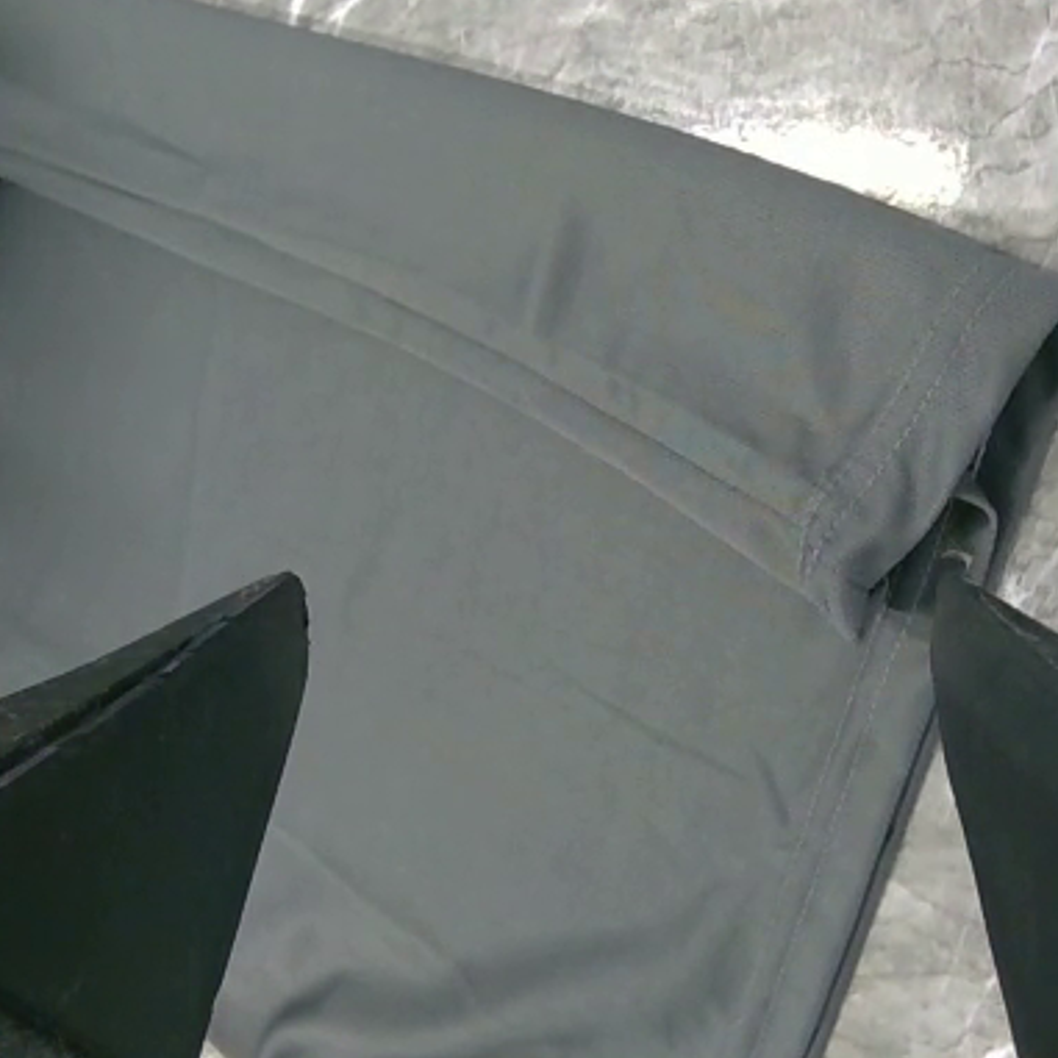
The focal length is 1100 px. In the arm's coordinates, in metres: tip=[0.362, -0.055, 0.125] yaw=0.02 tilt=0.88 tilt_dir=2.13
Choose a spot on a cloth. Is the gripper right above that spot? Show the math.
Cloth: at (190, 301)
Spot straight below the gripper: (899, 487)
Offset right in the image ≈ -0.247 m
Offset up in the image ≈ 0.042 m
Image right, in the arm's axes = (cos(yaw), sin(yaw)) = (cos(0.02), sin(0.02)) = (1.000, 0.020)
Image up, in the arm's axes = (-sin(yaw), cos(yaw)) = (-0.020, 1.000)
Move = offset right · image right + offset up · image up = -0.247 · (1.000, 0.020) + 0.042 · (-0.020, 1.000) = (-0.248, 0.037) m
Target = tip + move = (0.362, -0.055) + (-0.248, 0.037) = (0.114, -0.018) m
Length of the move = √((-0.248)² + 0.037²) = 0.251 m
Lined up (within 0.02 m)? 0.251 ≥ 0.02, so no
